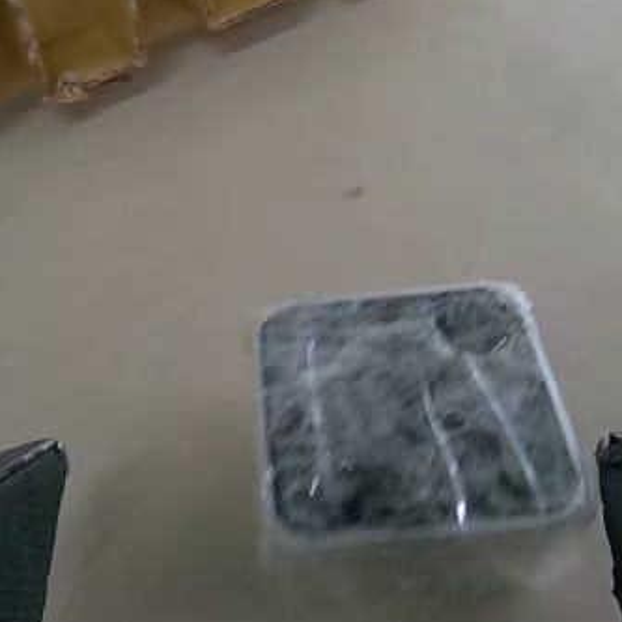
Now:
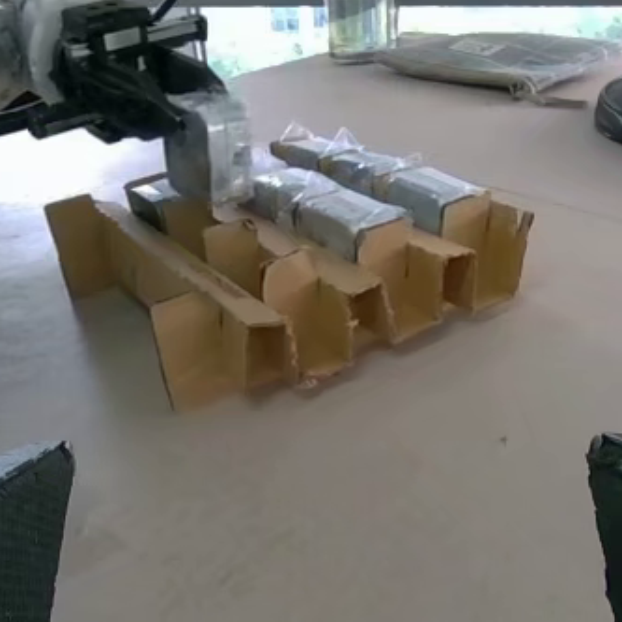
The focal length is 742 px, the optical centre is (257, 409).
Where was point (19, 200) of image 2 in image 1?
out of view
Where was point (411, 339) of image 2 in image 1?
[244, 21]
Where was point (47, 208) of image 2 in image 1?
out of view
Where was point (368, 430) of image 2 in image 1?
[156, 172]
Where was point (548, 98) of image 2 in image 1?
out of view
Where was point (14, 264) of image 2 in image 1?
out of view
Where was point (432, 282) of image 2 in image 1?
out of view
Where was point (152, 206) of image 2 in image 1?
out of view
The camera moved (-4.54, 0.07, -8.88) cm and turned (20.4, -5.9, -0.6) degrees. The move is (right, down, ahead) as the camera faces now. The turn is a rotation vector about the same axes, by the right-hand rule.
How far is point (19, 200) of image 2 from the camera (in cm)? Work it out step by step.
Match in image 1: out of view, so can't triangulate
Depth by eye: about 56.1 cm
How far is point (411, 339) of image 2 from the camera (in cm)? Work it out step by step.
Match in image 1: (244, 21)
Lens distortion: small
Without the rotation = (244, 21) rotated by (-20.4, 5.9, 0.6) degrees = (321, 315)
Shift in x = 321 - 411 = -90 px
Pixels from centre = 321 - 257 = 64 px
Depth = (focal length * move right - pixels from centre * move ahead) / shift = (742 * (-4.54) - 64 * (-8.88)) / (-90) = (-3368.68 - (-568.32)) / (-90) = -2800.36 / (-90) = 31.1 cm
